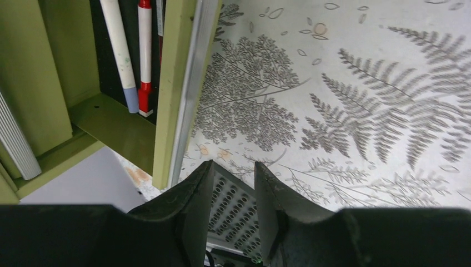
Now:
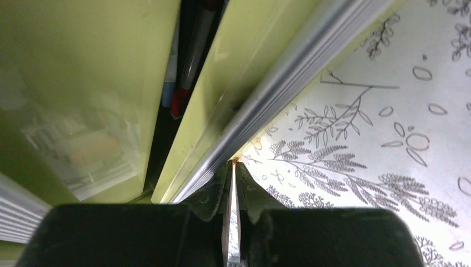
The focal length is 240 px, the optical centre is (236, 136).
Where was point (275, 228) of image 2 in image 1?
on the gripper
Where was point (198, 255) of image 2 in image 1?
on the gripper
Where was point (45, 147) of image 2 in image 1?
out of view
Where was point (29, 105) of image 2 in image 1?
out of view
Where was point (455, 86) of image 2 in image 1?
out of view
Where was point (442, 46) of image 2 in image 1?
out of view
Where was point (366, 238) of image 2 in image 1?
on the gripper
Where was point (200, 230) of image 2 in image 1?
on the gripper
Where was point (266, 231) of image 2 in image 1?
on the gripper
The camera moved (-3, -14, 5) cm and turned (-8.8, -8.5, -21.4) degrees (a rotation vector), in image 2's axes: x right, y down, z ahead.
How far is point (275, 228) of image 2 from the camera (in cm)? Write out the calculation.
In image 1: it moves with the camera, so can't triangulate
Depth ≈ 3.2 cm
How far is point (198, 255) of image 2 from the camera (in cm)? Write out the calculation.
In image 1: it moves with the camera, so can't triangulate
Depth ≈ 4.3 cm
